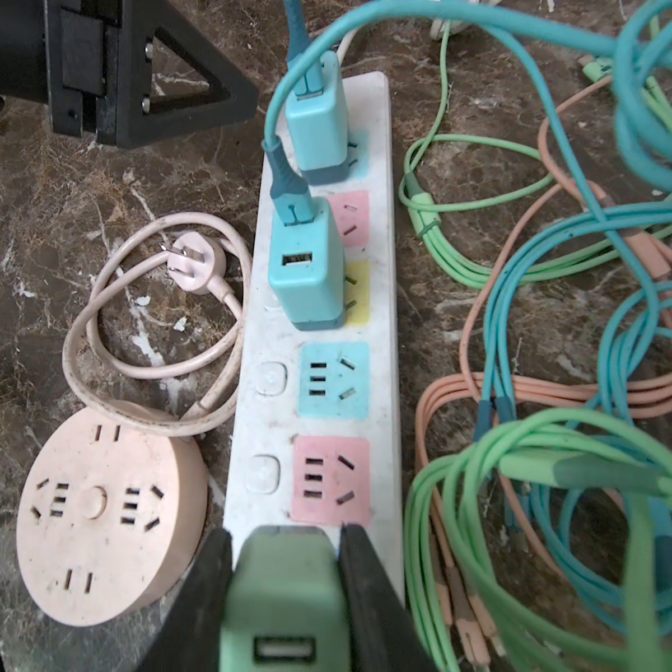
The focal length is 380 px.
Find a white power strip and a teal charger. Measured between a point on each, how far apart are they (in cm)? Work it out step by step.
White power strip: pixel (315, 442), depth ≈ 17.0 cm
Teal charger: pixel (307, 246), depth ≈ 15.2 cm
Gap in the image plane ≈ 7.9 cm
Depth gap = 17.0 − 15.2 = 1.8 cm
Total distance = √(gap in the image plane² + depth gap²) = √(7.9² + 1.8²) = 8.1 cm
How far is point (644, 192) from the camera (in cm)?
19.5
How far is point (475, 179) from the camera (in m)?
0.224
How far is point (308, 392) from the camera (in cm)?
17.9
